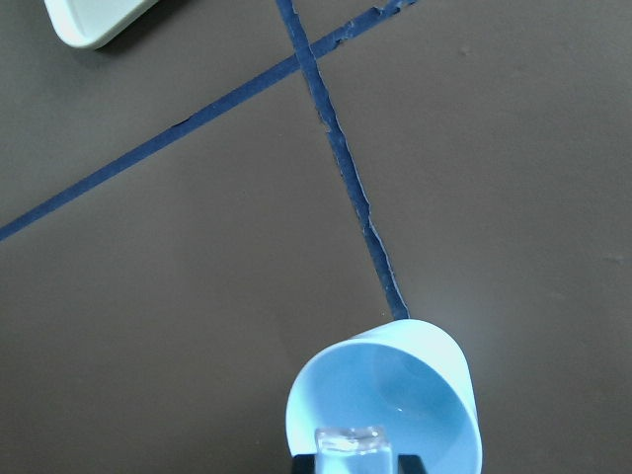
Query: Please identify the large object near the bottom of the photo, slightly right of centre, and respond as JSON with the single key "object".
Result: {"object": "cup"}
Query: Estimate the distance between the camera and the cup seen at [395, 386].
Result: ~24.5 cm
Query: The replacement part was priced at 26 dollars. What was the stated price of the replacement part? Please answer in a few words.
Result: 26 dollars.
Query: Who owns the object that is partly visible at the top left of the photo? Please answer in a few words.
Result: The photo cannot show this.
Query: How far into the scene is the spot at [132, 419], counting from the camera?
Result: ~33.4 cm
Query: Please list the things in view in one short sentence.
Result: The photo shows a pale cup, crossing strips of blue tape on a dark surface, part of a white object with a rounded corner, and part of what appears to be a gripper at the bottom edge.
